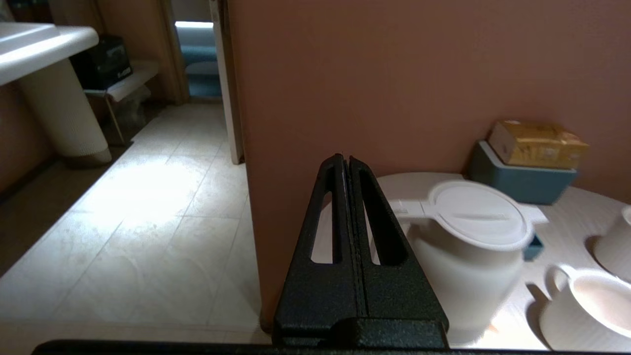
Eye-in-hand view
the depth at the surface at (x=322, y=248) in centimetres? A rough figure will do. Don't use digits.
=> Fifty-six centimetres
